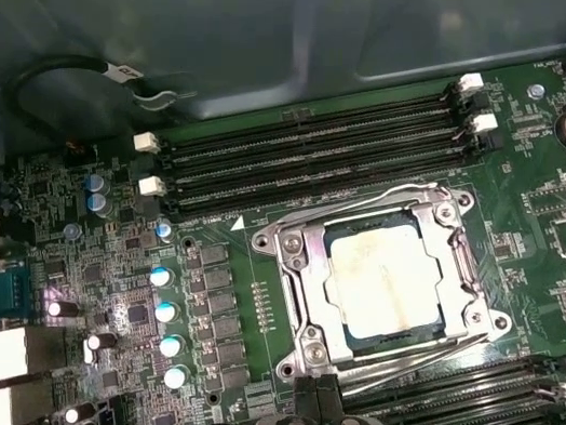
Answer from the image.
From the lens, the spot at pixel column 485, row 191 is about 8 inches away.
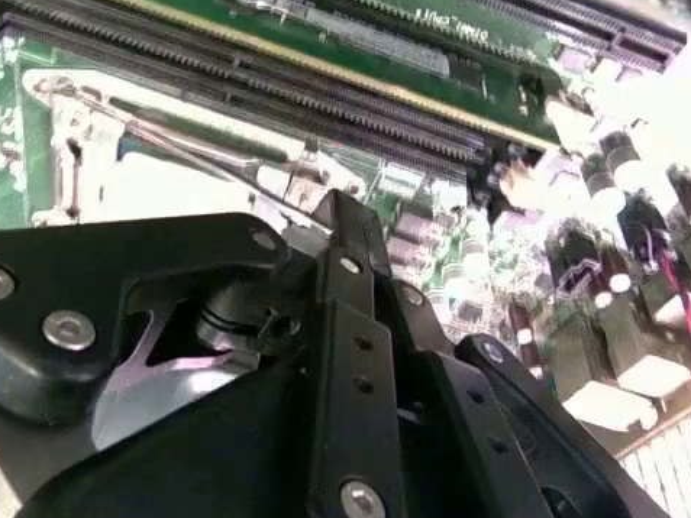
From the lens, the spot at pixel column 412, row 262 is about 8 inches away.
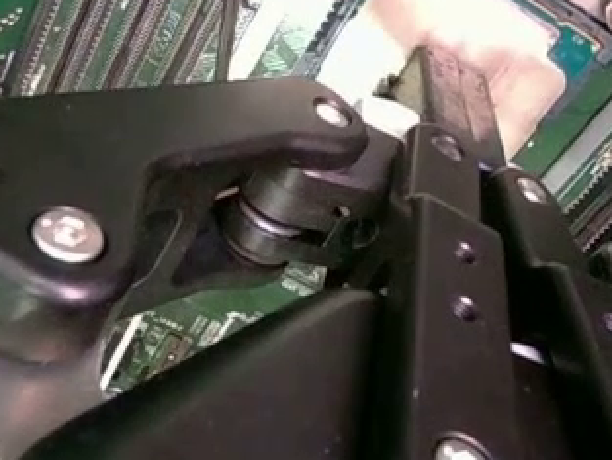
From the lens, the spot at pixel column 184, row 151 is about 4 inches away.
